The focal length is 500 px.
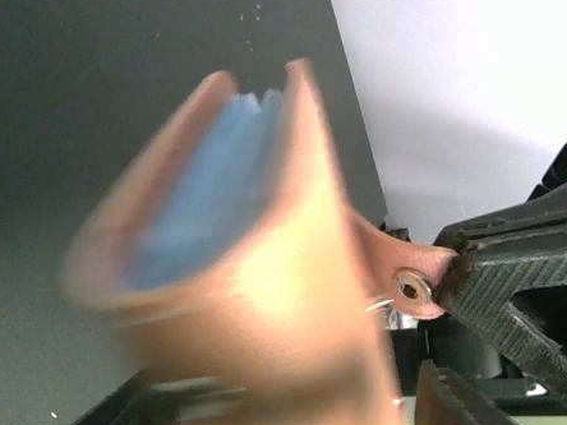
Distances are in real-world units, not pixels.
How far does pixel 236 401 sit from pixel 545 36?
679 millimetres

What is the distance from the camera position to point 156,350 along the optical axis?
2.85 inches

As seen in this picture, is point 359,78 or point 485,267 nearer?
point 485,267

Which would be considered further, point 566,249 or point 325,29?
point 325,29

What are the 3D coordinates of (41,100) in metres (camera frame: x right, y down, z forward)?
(-0.114, -0.053, 0.238)

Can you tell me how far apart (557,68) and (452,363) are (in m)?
0.425

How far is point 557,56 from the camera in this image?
2.016ft

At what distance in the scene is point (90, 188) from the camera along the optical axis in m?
0.254

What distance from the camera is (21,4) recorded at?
0.237 metres

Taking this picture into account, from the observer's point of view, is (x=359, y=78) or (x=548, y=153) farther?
(x=359, y=78)

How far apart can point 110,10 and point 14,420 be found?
8.59 inches

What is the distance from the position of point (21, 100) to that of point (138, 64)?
8.8 cm

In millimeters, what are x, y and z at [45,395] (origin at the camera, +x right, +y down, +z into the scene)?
(-101, 78, 213)

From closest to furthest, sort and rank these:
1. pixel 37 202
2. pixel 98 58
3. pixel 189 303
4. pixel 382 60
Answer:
pixel 189 303
pixel 37 202
pixel 98 58
pixel 382 60

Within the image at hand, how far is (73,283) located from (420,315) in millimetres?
179

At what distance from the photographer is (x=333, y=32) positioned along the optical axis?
0.628 meters

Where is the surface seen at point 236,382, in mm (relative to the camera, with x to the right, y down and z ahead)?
(-7, 26, 76)

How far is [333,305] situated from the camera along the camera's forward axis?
85mm

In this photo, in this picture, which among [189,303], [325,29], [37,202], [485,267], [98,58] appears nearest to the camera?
[189,303]

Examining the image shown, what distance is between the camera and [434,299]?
110 millimetres

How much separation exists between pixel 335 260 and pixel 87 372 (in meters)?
0.189

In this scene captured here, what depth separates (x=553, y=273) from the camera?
10.8 centimetres

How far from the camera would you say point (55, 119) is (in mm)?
243
